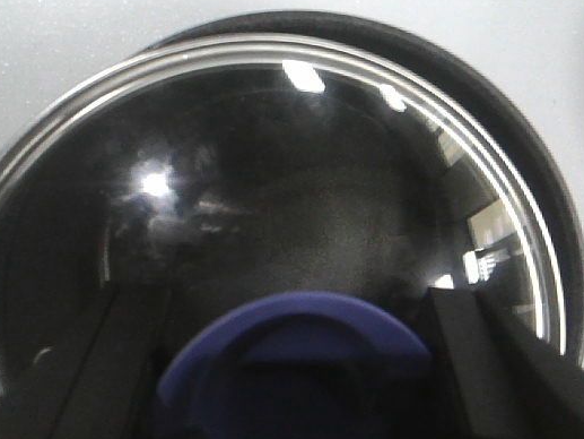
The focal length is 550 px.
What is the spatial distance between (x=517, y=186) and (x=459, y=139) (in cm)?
2.2

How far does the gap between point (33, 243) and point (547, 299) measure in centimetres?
15.1

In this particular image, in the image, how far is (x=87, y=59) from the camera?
0.741 ft

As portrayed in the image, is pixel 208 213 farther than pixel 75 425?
Yes

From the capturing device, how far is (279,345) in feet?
0.328

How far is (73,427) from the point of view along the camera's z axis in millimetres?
74

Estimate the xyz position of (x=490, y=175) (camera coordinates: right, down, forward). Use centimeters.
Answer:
(6.0, -1.3, 16.7)

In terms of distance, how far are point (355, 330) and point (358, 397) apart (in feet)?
0.041

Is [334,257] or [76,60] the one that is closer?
[334,257]

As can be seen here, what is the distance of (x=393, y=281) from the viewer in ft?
0.658

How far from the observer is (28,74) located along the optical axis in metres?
0.224

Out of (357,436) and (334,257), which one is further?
(334,257)

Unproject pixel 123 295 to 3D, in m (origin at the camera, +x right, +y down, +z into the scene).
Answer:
(-0.030, 0.014, 0.101)

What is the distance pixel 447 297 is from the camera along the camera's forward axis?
10.6 cm

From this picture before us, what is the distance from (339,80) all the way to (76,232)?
8.9 cm

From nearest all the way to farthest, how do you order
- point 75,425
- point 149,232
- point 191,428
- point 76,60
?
point 75,425
point 191,428
point 149,232
point 76,60

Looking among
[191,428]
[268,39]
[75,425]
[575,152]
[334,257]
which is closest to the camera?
[75,425]

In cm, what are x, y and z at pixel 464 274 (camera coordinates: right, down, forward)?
(5.8, 1.8, 18.8)

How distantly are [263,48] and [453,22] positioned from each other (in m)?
0.128

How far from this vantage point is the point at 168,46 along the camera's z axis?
0.145m

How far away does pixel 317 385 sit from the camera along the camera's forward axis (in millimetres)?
102

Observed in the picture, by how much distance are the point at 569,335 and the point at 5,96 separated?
226 millimetres

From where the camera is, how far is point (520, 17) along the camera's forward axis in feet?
0.798
